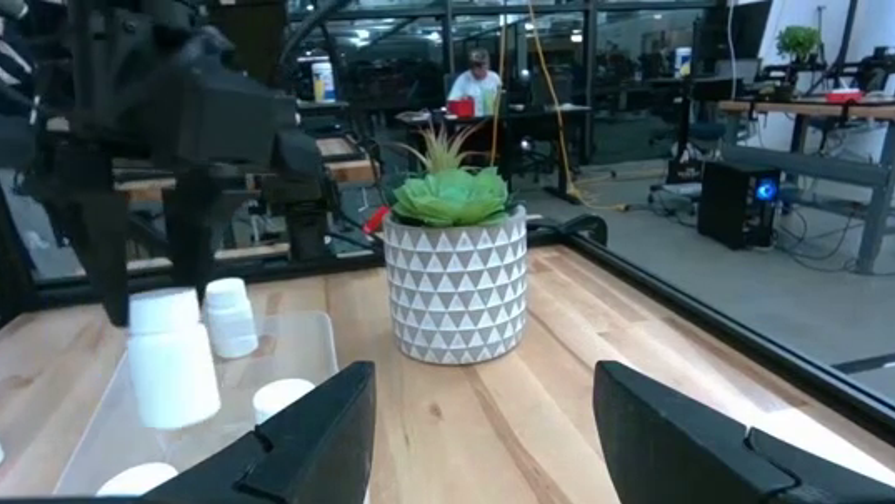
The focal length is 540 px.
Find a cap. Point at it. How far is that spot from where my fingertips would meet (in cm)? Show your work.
Where the fingertips would meet: at (497, 392), depth ≈ 10.9 cm
Cap: at (165, 309), depth ≈ 27.7 cm
Forward = object depth − fingertip depth = 27.7 − 10.9 = 16.8 cm
Right of the fingertips ≈ -15.4 cm
Down from the fingertips ≈ -1.3 cm
Total distance = √(forward² + right² + down²) = √(16.8² + (-15.4)² + (-1.3)²) = 22.8 cm
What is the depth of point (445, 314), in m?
0.468
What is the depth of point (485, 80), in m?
3.472
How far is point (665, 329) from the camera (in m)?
0.533
